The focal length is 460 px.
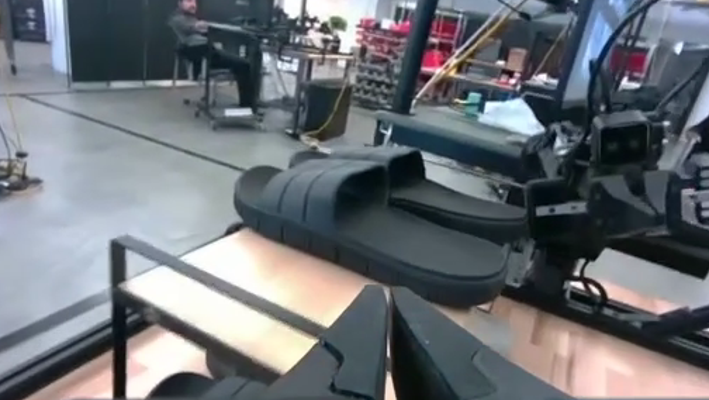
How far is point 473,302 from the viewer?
32.5 cm

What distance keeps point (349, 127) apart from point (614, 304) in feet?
13.045

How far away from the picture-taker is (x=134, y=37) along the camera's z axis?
182.57 inches

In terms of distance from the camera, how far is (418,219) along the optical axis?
402 millimetres

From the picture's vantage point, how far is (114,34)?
4534 mm

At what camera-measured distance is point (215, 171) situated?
11.648 ft

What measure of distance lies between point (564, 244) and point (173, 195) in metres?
2.801

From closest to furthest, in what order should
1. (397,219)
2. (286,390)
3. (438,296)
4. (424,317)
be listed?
(286,390), (424,317), (438,296), (397,219)

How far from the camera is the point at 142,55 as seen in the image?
4.748m

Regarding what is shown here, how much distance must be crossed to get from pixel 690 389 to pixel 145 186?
307.7cm

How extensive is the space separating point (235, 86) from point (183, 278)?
4698mm

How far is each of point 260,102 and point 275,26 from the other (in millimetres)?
732

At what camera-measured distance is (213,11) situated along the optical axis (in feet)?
14.415

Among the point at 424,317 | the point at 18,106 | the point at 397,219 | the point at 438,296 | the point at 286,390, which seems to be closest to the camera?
the point at 286,390

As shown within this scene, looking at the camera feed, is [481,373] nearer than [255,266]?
Yes

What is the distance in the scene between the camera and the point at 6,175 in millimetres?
2726

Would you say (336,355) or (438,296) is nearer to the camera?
(336,355)

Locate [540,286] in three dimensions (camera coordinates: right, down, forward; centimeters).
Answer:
(26.4, 12.4, 64.5)

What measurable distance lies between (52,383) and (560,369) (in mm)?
536

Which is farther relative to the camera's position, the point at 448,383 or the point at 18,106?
the point at 18,106

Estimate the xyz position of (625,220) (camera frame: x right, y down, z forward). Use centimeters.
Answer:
(27.6, 2.1, 46.6)

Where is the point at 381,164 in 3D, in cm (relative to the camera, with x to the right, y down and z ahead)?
(2.4, -3.2, 41.7)

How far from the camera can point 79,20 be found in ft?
14.201
